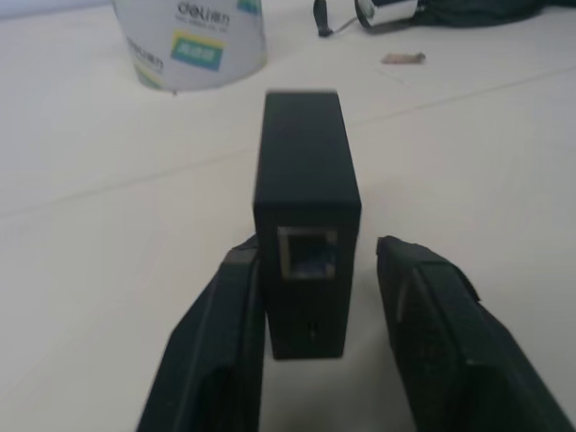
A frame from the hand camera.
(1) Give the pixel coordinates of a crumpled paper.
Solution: No crumpled paper visible
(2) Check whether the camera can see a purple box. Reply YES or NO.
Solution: NO
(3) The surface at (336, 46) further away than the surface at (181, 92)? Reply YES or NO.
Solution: YES
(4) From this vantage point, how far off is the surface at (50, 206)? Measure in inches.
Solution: Approx. 6.4 in
